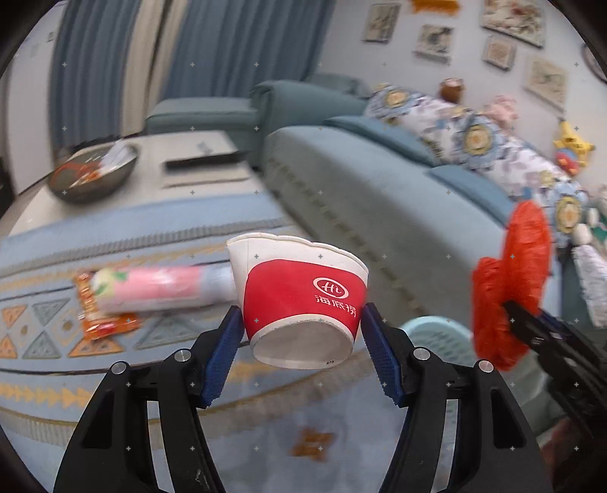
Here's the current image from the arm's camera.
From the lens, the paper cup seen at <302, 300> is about 0.100 m away.
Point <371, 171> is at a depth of 0.734 m.
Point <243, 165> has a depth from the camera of 0.569 m.
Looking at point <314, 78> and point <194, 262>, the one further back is point <314, 78>.
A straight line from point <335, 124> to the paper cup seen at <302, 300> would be 1.334 m long.
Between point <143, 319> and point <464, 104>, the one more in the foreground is point <143, 319>.
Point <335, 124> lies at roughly 1.190 m from the camera.
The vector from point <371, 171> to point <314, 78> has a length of 1.893 m.
